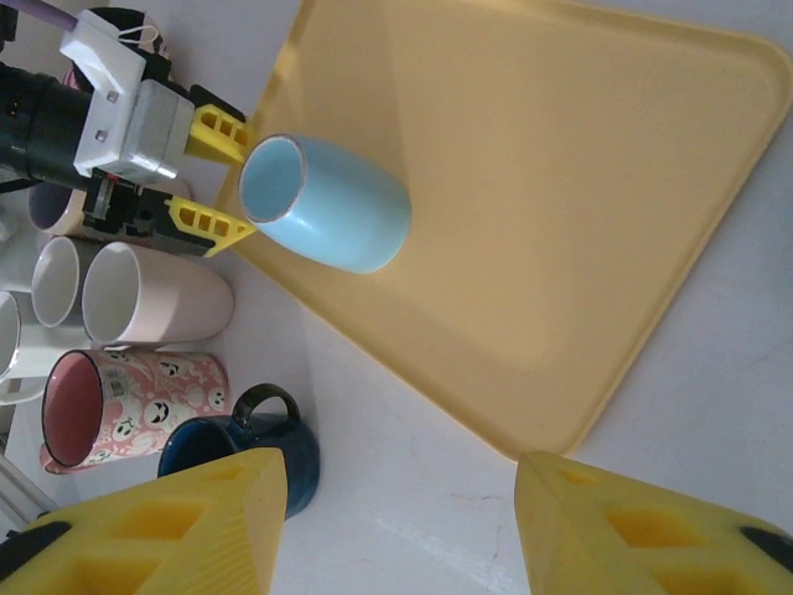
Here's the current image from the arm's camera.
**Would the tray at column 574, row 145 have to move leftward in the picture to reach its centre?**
Yes.

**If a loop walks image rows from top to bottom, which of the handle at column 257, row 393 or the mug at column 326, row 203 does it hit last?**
The handle.

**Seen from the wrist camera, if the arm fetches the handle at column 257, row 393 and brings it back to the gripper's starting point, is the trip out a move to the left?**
Yes.

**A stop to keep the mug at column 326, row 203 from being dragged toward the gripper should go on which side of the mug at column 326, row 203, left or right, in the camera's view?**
Right.

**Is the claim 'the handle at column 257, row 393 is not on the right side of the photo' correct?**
Yes.

